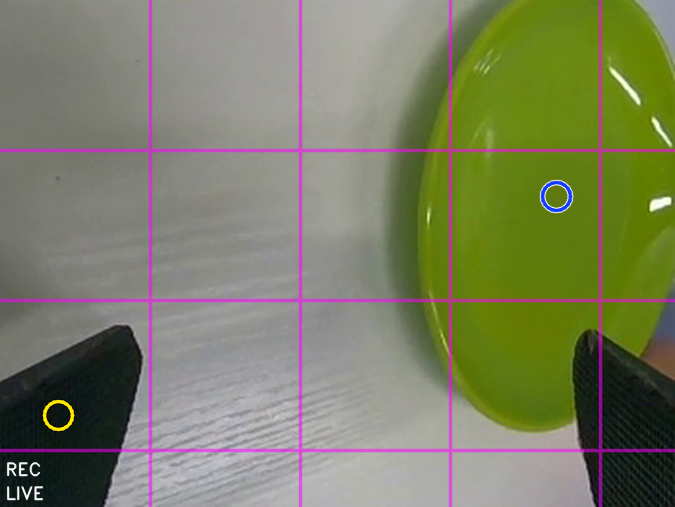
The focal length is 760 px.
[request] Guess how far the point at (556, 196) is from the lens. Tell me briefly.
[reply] Its depth is about 10.1 inches.
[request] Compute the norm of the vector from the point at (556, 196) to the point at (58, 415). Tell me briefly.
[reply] It comes to 7.4 inches.
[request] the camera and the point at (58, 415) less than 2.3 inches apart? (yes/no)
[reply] No.
